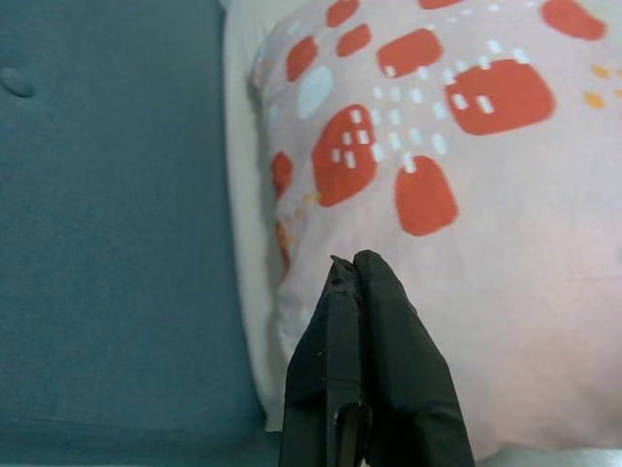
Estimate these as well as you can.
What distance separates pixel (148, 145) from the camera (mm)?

411mm

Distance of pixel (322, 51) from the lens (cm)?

39.7cm

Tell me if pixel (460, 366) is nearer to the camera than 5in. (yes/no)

no

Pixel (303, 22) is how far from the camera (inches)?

17.9in

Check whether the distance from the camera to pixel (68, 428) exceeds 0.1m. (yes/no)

yes

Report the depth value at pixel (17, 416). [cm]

23.2cm

